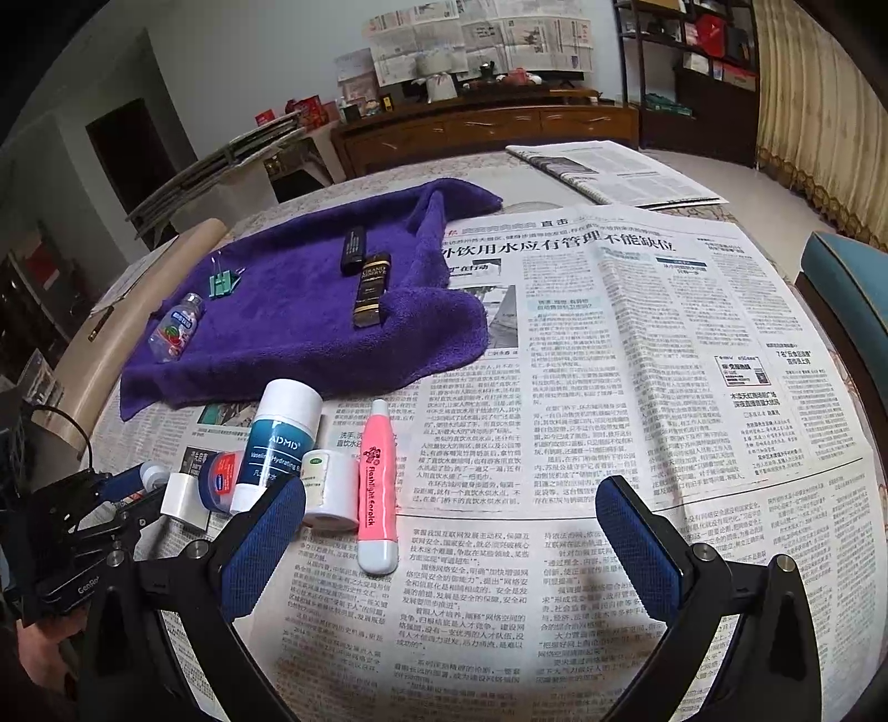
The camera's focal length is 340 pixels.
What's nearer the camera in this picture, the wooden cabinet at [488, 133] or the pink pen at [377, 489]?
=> the pink pen
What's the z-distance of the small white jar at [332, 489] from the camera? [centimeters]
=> 14 cm
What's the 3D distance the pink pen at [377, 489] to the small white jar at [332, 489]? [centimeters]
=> 2 cm
